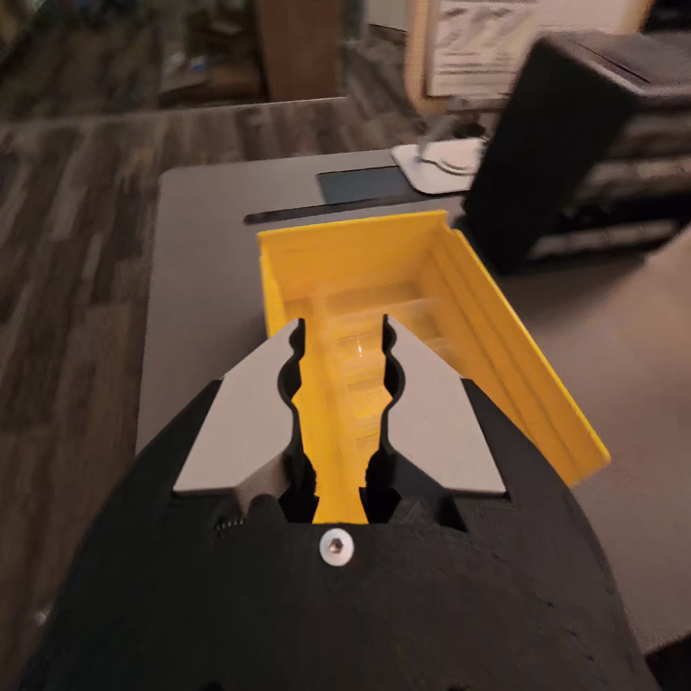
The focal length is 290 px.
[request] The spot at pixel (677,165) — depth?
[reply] 12.4 in.
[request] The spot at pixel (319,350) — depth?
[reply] 13.7 in.
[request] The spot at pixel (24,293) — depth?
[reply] 50.0 in.
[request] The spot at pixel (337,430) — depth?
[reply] 11.9 in.
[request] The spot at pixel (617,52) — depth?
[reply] 11.3 in.
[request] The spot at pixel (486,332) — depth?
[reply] 11.4 in.
